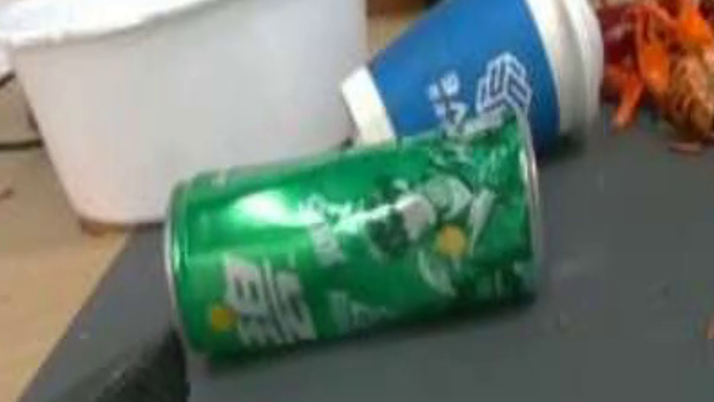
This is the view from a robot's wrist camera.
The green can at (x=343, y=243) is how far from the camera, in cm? 32.9 centimeters
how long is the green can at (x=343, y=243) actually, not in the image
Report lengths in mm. 141 millimeters
